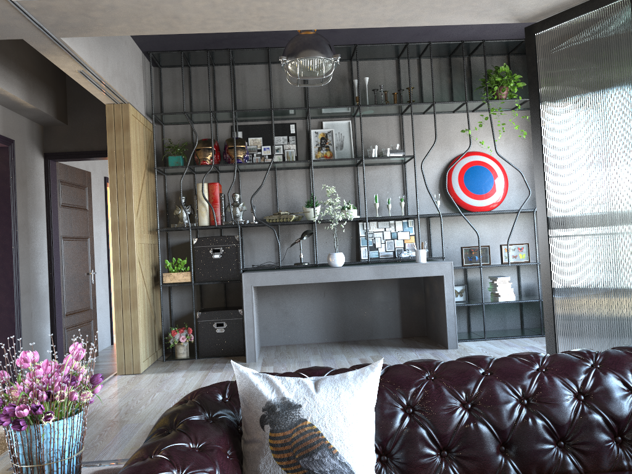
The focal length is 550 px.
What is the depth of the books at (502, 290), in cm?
610.7
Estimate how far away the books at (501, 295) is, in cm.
609.7
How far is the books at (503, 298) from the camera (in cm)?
609.4
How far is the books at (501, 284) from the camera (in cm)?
610.9
